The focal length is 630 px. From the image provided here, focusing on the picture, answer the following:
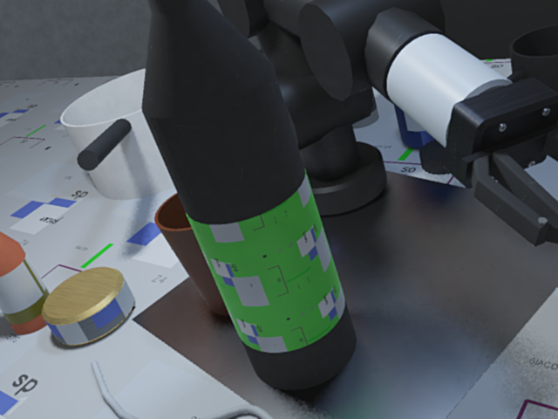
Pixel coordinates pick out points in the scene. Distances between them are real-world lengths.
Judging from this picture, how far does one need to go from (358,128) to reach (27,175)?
573 millimetres

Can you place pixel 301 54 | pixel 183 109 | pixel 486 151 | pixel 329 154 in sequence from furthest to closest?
pixel 329 154 → pixel 301 54 → pixel 486 151 → pixel 183 109

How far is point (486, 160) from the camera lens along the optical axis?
0.38m

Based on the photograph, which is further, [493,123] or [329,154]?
[329,154]

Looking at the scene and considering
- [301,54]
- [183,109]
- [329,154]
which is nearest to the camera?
[183,109]

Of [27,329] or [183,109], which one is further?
[27,329]

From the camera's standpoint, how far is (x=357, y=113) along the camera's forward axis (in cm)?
64.4

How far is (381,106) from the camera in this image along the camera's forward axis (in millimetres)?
877

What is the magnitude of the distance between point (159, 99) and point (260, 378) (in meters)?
0.24

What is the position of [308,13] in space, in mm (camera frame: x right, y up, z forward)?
(23, 157, 508)

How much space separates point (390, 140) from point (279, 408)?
412 mm

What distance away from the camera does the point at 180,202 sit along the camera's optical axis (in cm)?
58.5

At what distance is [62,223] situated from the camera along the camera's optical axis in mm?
859

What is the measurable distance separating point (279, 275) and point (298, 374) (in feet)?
0.30

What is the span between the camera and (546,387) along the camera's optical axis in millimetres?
418

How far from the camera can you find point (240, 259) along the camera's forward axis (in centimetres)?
41.9

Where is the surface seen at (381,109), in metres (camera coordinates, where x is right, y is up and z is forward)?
(0.141, 0.137, 0.868)

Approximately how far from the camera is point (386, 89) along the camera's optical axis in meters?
0.48

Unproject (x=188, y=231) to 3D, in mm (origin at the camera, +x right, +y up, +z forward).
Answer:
(-74, -18, 520)

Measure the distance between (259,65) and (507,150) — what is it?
0.16m

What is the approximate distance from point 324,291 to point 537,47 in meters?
0.40

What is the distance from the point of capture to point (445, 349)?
47.1cm
